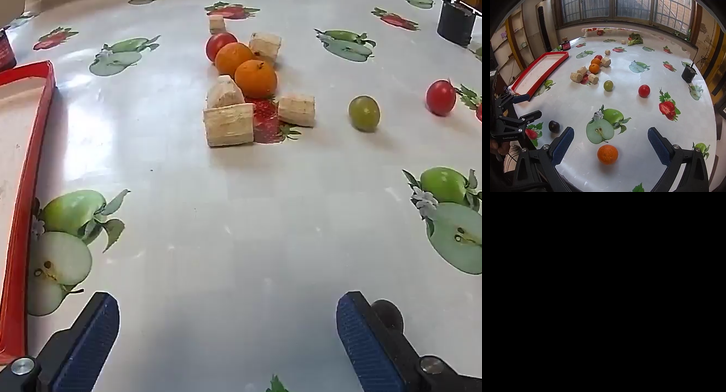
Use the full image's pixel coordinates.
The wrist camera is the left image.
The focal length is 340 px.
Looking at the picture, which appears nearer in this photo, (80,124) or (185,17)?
(80,124)

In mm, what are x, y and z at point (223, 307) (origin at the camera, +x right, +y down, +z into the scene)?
(-9, 57, 165)

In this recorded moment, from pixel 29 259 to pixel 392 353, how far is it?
0.201 metres

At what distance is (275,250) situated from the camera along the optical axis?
7.35 inches

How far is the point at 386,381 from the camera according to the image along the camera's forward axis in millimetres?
72

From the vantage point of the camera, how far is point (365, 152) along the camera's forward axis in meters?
0.241

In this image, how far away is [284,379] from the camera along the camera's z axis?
140 millimetres

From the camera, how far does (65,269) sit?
0.581ft

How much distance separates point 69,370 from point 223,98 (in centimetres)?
20.7

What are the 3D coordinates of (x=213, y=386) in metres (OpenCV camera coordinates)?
(-0.012, 0.088, 0.138)

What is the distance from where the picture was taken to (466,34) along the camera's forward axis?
1.296 ft

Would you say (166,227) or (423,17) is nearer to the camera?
(166,227)

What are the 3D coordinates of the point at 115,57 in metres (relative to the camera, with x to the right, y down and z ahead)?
(-0.145, -0.163, 0.351)

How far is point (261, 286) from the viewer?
17.3 centimetres

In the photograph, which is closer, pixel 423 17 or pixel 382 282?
pixel 382 282

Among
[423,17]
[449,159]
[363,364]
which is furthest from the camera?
[423,17]

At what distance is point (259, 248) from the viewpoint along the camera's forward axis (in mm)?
188

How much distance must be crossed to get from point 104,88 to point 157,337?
250 mm

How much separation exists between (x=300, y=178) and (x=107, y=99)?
19.4cm

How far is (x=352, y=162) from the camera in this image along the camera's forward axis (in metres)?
0.233

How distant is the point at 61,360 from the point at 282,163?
0.620 feet

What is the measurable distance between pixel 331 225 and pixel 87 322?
150mm

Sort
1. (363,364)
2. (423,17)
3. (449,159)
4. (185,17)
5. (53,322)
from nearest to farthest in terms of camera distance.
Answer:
(363,364), (53,322), (449,159), (185,17), (423,17)
